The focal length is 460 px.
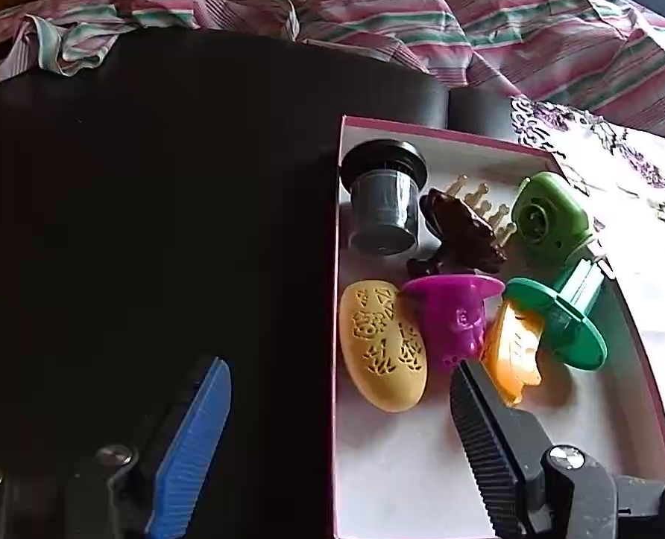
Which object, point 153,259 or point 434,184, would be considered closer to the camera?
point 153,259

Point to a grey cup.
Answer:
(384, 201)

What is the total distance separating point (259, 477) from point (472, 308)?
13.7 cm

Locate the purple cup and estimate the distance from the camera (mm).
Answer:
(451, 320), 226 mm

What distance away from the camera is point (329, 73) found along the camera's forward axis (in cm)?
47.3

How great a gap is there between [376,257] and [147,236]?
0.501ft

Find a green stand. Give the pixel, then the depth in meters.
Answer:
(559, 320), 0.240 meters

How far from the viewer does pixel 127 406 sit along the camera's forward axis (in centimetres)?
21.6

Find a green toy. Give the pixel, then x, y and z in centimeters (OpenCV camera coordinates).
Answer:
(552, 216), at (14.9, -3.5, 28.4)

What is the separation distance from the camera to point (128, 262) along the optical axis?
276 mm

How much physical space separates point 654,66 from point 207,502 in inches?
31.15

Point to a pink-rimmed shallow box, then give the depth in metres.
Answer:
[417, 479], 0.204 metres

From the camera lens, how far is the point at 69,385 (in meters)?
0.216

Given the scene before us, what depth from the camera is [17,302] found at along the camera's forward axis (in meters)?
0.241

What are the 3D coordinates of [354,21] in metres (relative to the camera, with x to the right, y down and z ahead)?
(0.032, -0.371, 0.614)

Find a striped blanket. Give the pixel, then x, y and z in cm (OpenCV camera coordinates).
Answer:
[343, 0], at (1.6, -41.9, 62.7)

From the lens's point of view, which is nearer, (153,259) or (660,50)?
(153,259)

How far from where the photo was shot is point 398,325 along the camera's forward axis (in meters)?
0.227

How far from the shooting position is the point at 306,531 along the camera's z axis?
0.189 m

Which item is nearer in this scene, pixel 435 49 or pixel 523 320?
pixel 523 320

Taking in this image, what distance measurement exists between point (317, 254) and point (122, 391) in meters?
0.150

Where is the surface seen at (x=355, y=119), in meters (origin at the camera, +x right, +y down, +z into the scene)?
(0.018, -0.117, 0.346)

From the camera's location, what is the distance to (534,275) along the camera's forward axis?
11.78 inches
